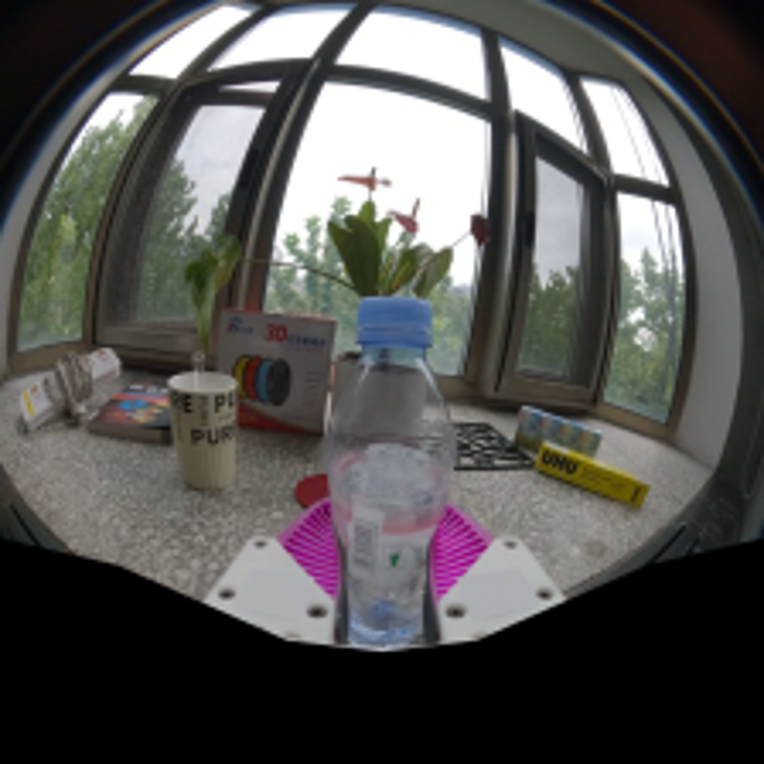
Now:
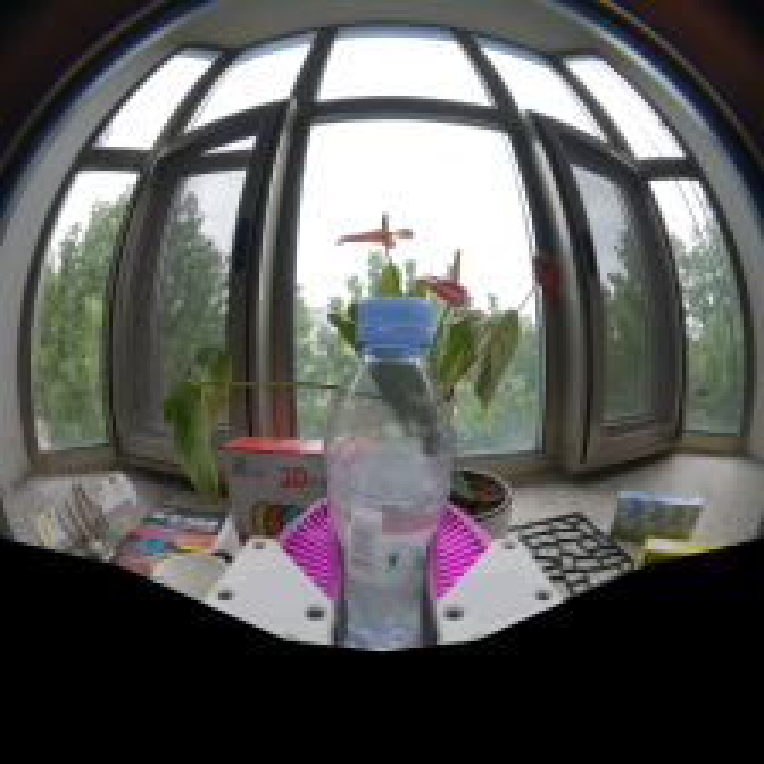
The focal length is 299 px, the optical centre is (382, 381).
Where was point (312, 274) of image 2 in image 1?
[298, 201]
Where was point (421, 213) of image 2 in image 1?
[397, 170]
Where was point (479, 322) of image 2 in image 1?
[423, 250]
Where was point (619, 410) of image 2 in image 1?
[536, 364]
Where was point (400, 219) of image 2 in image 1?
[384, 171]
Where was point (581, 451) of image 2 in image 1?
[495, 383]
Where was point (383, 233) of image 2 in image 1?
[371, 179]
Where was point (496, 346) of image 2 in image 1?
[432, 266]
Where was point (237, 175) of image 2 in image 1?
[254, 112]
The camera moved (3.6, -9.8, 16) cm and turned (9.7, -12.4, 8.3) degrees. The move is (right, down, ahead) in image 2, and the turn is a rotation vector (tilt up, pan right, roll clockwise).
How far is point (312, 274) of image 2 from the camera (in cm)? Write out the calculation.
Match in image 1: (298, 201)
Lens distortion: too large to triangulate
Depth by eye ≈ 67.6 cm
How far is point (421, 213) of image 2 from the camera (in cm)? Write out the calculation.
Match in image 1: (397, 170)
Lens distortion: too large to triangulate
Depth by eye ≈ 66.3 cm
